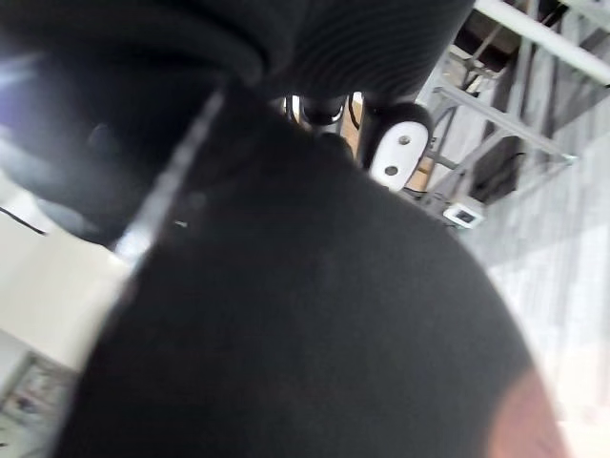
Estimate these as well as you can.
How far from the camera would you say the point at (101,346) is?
3.7 cm
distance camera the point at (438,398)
4.7 cm
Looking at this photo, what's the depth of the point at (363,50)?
5.3 cm
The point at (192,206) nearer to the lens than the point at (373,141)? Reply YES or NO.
YES
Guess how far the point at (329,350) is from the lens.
4.5 cm
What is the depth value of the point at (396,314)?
5.0 cm
